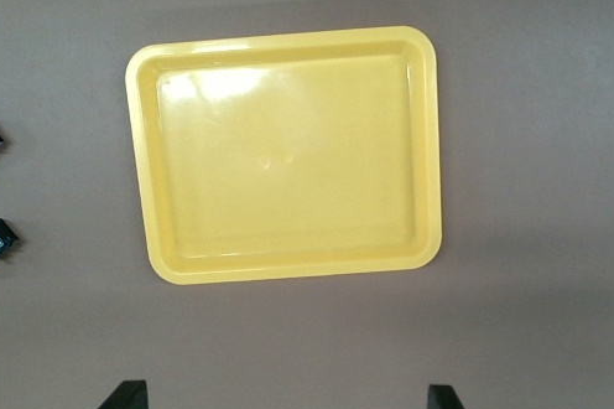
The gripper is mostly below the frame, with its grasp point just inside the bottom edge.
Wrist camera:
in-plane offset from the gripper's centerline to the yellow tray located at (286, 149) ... left by 28 millimeters and up by 94 millimeters
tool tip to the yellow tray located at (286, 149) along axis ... 402 millimeters
